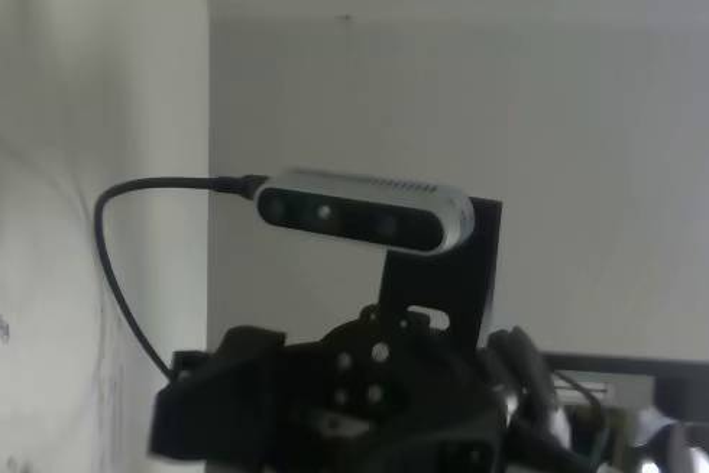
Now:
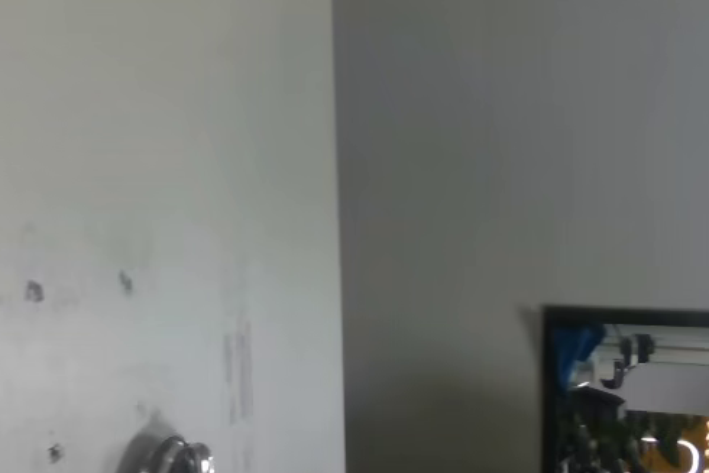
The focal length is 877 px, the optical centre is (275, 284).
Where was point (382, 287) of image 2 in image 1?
[236, 320]
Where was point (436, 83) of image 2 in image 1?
[295, 121]
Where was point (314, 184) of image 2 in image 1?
[186, 220]
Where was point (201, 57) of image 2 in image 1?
[86, 86]
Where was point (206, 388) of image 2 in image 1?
[77, 437]
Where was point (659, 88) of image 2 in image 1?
[500, 142]
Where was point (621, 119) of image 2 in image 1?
[466, 168]
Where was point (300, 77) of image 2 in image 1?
[176, 110]
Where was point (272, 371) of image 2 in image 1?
[141, 414]
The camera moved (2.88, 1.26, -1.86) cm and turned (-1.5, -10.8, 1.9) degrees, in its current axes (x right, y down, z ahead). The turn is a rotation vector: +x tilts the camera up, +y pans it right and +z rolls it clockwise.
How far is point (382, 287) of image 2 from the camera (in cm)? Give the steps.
Match in image 1: (236, 320)
Lens distortion: small
With the camera's turn undone = (236, 320) rotated by (1.5, 10.8, -1.9) degrees = (403, 296)
Shift in x = 403 - 382 = 21 px
Pixels from centre = 403 - 275 = 128 px
Depth = (focal length * move right - pixels from centre * move ahead) / shift = (877 * 2.88 - 128 * (-1.86)) / 21 = (2525.76 - (-238.08)) / 21 = 2763.84 / 21 = 131.6 cm
